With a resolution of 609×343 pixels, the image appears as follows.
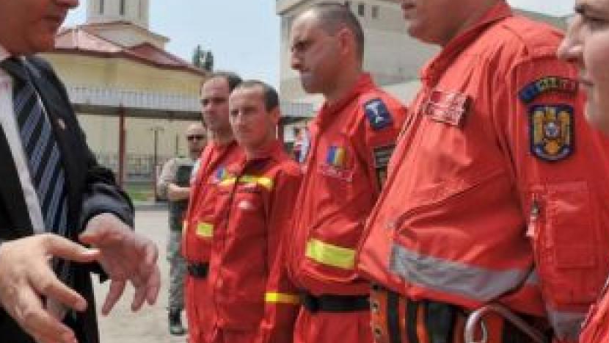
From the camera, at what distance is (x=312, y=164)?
3387mm

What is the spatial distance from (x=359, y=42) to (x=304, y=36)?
32 cm

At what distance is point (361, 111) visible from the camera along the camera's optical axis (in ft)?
10.6

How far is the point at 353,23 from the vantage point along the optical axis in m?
3.86

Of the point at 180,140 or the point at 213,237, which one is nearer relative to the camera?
the point at 213,237

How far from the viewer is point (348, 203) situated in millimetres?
3151

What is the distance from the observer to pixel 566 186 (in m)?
1.87

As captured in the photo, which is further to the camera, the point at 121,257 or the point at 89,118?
the point at 89,118

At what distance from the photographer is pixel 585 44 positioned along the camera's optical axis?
126 centimetres

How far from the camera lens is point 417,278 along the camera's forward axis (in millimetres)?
2071

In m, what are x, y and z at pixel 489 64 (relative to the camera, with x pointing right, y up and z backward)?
(0.57, 0.33, -2.13)

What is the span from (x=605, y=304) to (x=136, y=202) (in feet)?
87.0

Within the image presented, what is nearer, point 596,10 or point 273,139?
point 596,10

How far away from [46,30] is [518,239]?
5.17 ft

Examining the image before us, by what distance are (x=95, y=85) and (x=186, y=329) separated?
3643 cm

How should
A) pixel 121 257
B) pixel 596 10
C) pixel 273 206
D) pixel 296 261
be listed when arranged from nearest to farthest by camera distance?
pixel 596 10 < pixel 121 257 < pixel 296 261 < pixel 273 206

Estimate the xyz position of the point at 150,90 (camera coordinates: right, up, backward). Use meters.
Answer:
(-9.77, 5.13, -43.32)

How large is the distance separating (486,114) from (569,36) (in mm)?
688

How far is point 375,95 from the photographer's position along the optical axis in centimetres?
333

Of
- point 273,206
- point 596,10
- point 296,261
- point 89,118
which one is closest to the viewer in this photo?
point 596,10

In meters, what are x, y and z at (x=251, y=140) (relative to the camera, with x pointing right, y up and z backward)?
(-0.34, 0.20, -4.35)

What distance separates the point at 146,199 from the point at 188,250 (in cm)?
2452

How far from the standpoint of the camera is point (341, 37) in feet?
12.4
